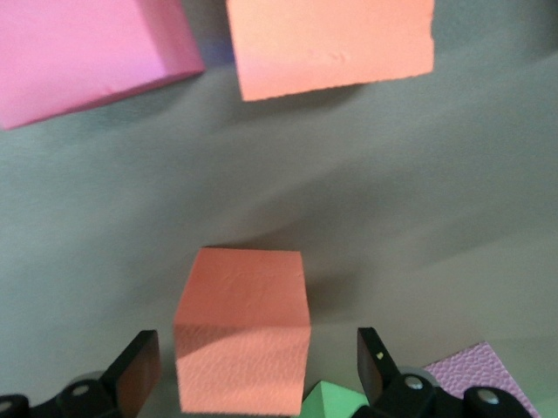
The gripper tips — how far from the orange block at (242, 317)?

0.8 in

